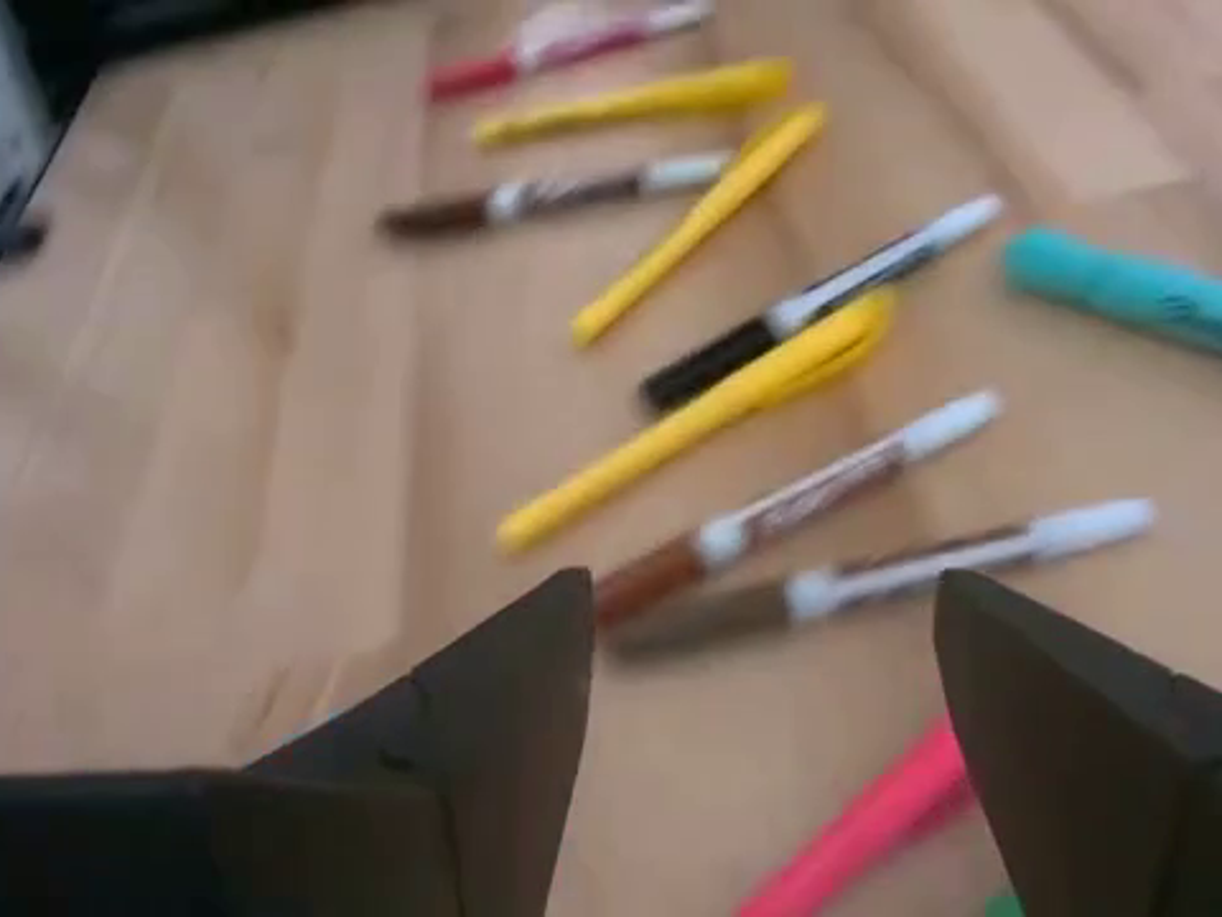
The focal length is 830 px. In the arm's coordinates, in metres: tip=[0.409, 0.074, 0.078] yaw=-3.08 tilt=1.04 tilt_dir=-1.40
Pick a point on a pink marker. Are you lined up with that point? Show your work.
Pink marker: pixel (899, 806)
Spot straight below the gripper: (816, 799)
Offset right in the image ≈ 0.017 m
Offset up in the image ≈ -0.003 m
Image right, in the arm's axes = (cos(yaw), sin(yaw)) = (cos(-3.08), sin(-3.08)) = (-0.998, -0.062)
Image up, in the arm's axes = (-sin(yaw), cos(yaw)) = (0.062, -0.998)
Move = offset right · image right + offset up · image up = 0.017 · (-0.998, -0.062) + (-0.003) · (0.062, -0.998) = (-0.017, 0.002) m
Goal = tip + move = (0.409, 0.074) + (-0.017, 0.002) = (0.392, 0.076) m
Length of the move = √((-0.017)² + 0.002²) = 0.017 m
Lined up (within 0.02 m)? 0.017 < 0.02, so yes
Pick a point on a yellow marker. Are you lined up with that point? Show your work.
Yellow marker: pixel (838, 340)
Spot straight below the gripper: (816, 799)
Offset right in the image ≈ 0.019 m
Offset up in the image ≈ 0.126 m
Image right, in the arm's axes = (cos(yaw), sin(yaw)) = (cos(-3.08), sin(-3.08)) = (-0.998, -0.062)
Image up, in the arm's axes = (-sin(yaw), cos(yaw)) = (0.062, -0.998)
Move = offset right · image right + offset up · image up = 0.019 · (-0.998, -0.062) + 0.126 · (0.062, -0.998) = (-0.011, -0.127) m
Goal = tip + move = (0.409, 0.074) + (-0.011, -0.127) = (0.398, -0.053) m
Length of the move = √((-0.011)² + (-0.127)²) = 0.127 m
Lined up (within 0.02 m)? 0.127 ≥ 0.02, so no
